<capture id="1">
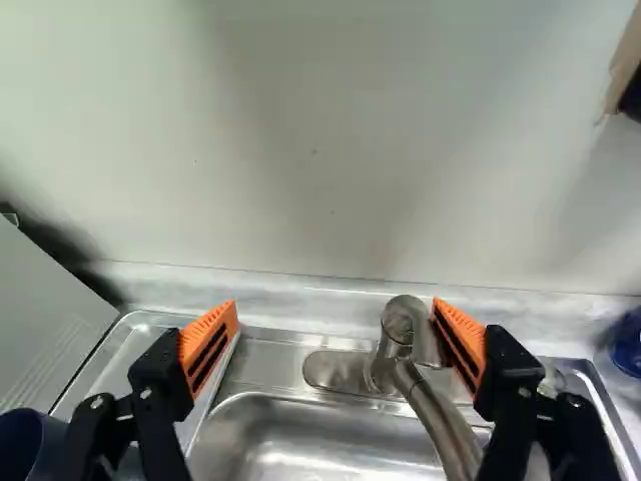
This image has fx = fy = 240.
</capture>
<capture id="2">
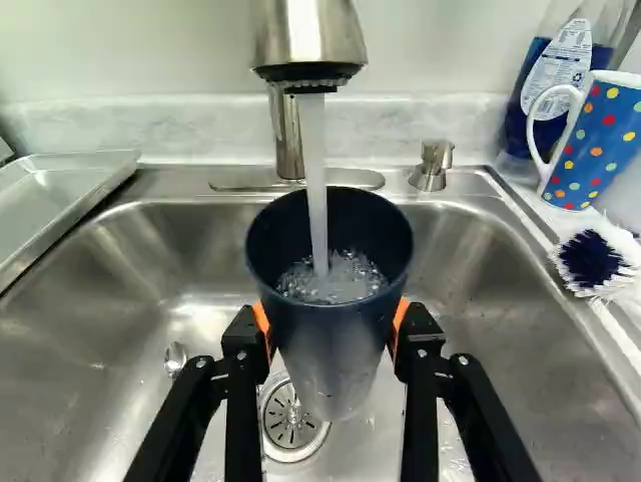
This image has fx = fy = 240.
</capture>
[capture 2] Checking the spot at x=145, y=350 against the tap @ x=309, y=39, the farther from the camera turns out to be the spot at x=145, y=350.
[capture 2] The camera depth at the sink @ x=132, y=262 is 357 millimetres.
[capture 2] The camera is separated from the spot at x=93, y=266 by 306 millimetres.
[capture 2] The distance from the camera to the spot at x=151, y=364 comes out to 364 millimetres.
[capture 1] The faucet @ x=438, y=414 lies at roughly 180 millimetres from the camera.
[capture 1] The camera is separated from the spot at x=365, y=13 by 163 millimetres.
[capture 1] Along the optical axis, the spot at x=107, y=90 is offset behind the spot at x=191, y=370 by 98 millimetres.
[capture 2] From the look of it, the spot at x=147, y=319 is 384 millimetres from the camera.
